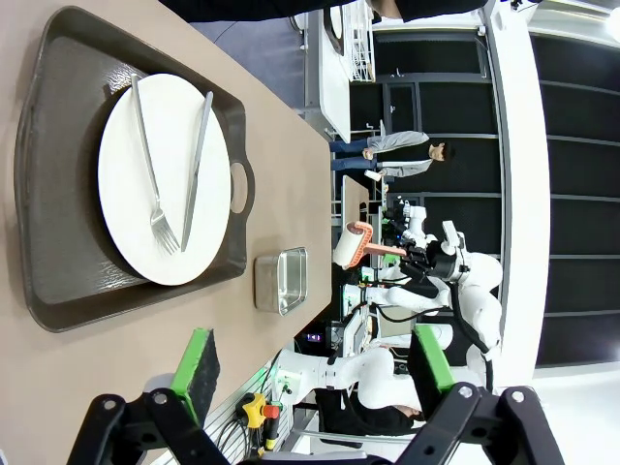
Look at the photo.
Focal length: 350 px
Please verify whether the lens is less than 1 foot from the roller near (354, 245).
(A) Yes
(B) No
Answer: B
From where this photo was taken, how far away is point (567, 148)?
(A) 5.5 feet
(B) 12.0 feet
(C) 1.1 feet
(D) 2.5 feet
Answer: B
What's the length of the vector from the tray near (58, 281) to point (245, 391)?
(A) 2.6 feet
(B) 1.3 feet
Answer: A
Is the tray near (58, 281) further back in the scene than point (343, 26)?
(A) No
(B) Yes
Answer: A
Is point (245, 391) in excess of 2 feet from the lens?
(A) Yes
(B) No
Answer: A
